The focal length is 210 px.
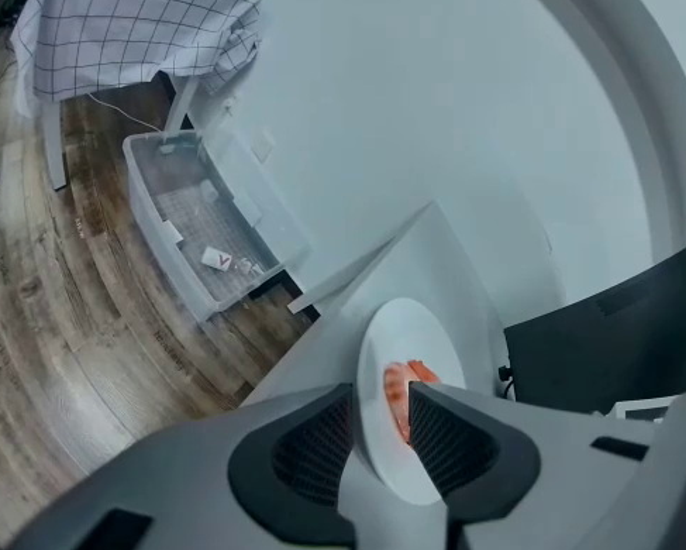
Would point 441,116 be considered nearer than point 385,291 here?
No

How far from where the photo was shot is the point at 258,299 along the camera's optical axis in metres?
0.93

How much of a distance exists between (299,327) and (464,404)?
1.00 meters

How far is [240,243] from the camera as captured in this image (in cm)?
92.3

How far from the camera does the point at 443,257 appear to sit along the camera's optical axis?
0.34 m

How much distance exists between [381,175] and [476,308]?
1.438 feet

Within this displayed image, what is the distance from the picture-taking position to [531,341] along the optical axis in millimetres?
276

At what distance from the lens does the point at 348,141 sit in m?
0.57

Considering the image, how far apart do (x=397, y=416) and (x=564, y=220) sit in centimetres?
63.7

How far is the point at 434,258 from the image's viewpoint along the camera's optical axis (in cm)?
30.8

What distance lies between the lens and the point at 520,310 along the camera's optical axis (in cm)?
51.8

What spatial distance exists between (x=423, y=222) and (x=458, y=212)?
9.89 inches

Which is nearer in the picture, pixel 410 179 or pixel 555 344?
pixel 555 344

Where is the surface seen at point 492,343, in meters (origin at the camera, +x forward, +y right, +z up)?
(0.367, 0.310, -0.146)

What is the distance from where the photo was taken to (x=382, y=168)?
56.3cm

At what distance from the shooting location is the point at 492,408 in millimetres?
62

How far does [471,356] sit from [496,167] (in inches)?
18.40

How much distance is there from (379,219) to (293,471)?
63.3cm

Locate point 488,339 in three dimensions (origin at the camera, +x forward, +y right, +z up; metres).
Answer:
(0.353, 0.286, -0.130)

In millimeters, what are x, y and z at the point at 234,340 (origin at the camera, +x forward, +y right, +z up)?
(806, -436, -254)

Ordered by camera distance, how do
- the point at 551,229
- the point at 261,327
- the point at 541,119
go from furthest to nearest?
the point at 261,327, the point at 551,229, the point at 541,119

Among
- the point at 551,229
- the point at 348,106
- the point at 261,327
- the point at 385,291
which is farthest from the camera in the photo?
the point at 261,327

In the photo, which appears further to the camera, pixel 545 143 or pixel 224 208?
pixel 224 208
